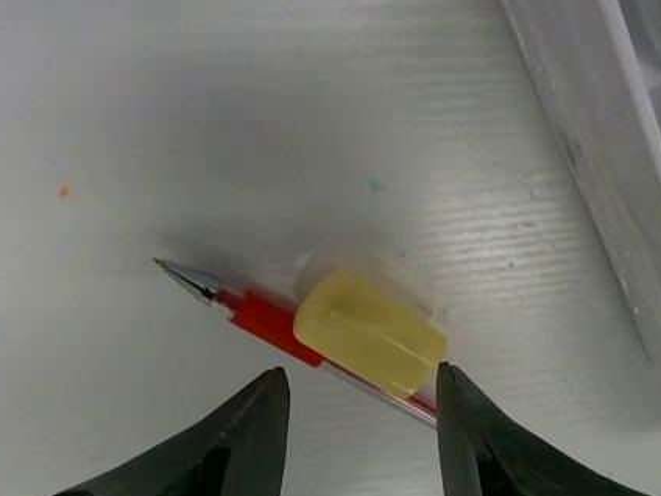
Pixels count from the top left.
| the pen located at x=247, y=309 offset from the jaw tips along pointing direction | 1.2 inches |
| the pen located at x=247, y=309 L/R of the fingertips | left |
